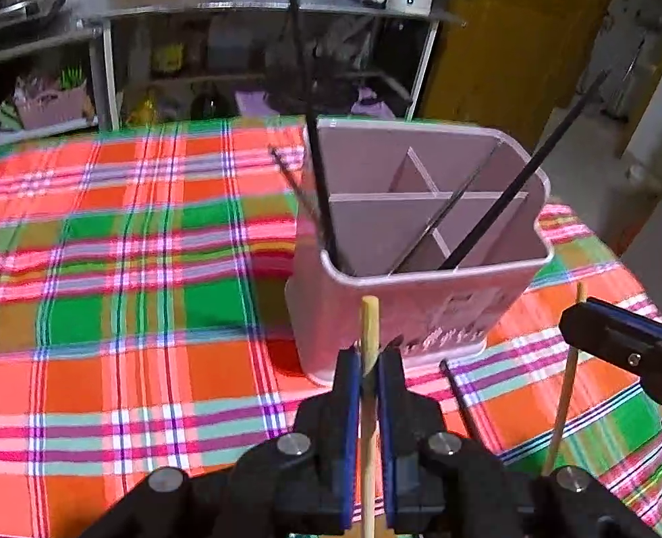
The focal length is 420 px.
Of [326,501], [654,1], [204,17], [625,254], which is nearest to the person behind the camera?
[326,501]

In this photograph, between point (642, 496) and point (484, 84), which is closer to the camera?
point (642, 496)

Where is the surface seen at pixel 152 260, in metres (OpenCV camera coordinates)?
(-0.145, -0.006, 0.315)

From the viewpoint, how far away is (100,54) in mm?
868

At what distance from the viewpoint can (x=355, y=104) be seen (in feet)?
4.381

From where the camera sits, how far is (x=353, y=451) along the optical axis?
0.264 feet

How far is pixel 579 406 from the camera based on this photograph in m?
0.275

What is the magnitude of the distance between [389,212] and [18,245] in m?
0.331

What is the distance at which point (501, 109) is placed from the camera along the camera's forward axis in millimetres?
1646

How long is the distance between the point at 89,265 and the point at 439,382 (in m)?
0.288

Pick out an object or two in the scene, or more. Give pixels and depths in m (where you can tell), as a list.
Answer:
- plaid tablecloth [102, 331]: 0.263 m
- metal shelf [271, 2]: 0.968 m
- pink divided chopstick basket [460, 304]: 0.238 m
- pale wooden chopstick [369, 499]

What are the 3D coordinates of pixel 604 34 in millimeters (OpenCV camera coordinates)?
(2258, -1964, 2502)

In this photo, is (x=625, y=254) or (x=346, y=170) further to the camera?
(x=625, y=254)

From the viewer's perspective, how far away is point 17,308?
10.19 inches

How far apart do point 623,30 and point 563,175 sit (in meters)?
2.047

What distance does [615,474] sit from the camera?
0.235 meters

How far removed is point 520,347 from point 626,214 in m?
2.189

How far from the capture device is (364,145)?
24.5 centimetres
